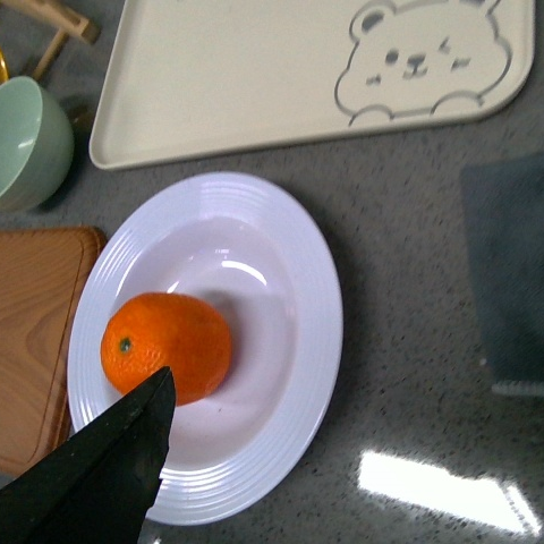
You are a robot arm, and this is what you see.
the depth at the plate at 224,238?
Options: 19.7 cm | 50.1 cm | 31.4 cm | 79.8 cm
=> 31.4 cm
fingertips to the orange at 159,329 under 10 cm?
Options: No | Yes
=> No
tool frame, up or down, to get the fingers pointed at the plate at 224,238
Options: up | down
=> down
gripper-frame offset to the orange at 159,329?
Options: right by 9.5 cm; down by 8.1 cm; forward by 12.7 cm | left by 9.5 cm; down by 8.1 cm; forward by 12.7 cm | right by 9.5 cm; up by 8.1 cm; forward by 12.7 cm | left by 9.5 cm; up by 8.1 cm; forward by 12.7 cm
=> left by 9.5 cm; down by 8.1 cm; forward by 12.7 cm
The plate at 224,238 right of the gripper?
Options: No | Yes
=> No
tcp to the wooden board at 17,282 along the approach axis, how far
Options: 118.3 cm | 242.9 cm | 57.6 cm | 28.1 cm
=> 28.1 cm
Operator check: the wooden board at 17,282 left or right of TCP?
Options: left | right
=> left
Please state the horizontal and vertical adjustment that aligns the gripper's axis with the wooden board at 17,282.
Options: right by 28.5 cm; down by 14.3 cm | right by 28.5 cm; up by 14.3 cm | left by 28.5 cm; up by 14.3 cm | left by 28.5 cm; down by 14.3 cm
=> left by 28.5 cm; down by 14.3 cm
